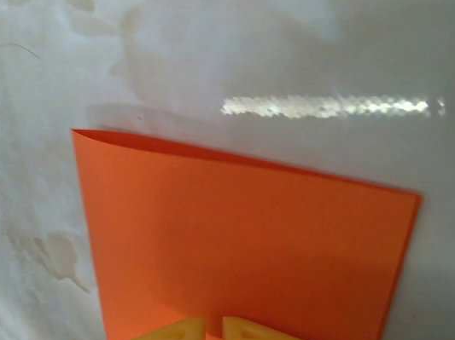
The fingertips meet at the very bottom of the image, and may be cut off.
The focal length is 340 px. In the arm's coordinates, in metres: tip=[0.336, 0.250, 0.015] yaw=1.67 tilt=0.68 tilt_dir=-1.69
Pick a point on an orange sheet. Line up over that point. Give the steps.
Orange sheet: at (209, 233)
Going straight down, the gripper lands at: (220, 327)
Gap right in the image ~ -0.002 m
Gap up in the image ~ 0.028 m
Image right, in the arm's axes = (cos(yaw), sin(yaw)) = (cos(1.67), sin(1.67)) = (-0.099, 0.995)
Image up, in the arm's axes = (-sin(yaw), cos(yaw)) = (-0.995, -0.099)
Move = gap right * image right + gap up * image up = -0.002 * (-0.099, 0.995) + 0.028 * (-0.995, -0.099) = (-0.028, -0.005) m
New position = tip + move = (0.336, 0.250) + (-0.028, -0.005) = (0.308, 0.245) m
Length of the move = sqrt((-0.028)**2 + (-0.005)**2) = 0.028 m
Lined up before moving (within 0.02 m)? 0.028 >= 0.02, so no
